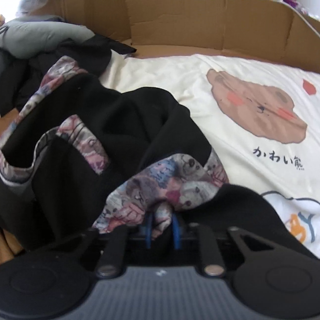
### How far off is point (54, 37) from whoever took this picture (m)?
Roughly 0.247 m from the viewpoint.

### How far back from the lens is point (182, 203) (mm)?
123 mm, roughly.

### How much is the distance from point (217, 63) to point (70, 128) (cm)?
About 35.0 cm apart.

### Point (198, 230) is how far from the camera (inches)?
Around 3.4 in.

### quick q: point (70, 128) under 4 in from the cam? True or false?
false

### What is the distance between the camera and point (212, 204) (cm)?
The depth is 12.7 cm.

